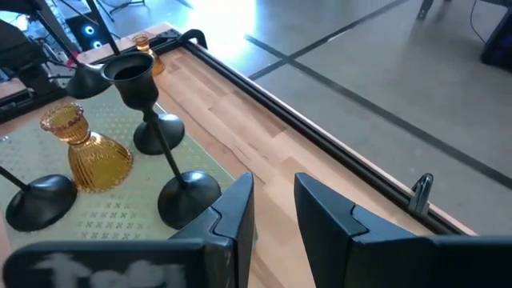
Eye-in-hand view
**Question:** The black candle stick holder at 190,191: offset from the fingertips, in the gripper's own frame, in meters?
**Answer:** 0.076 left, then 0.082 down, then 0.134 forward

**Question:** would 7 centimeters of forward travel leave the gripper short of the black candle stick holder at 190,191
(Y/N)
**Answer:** Y.

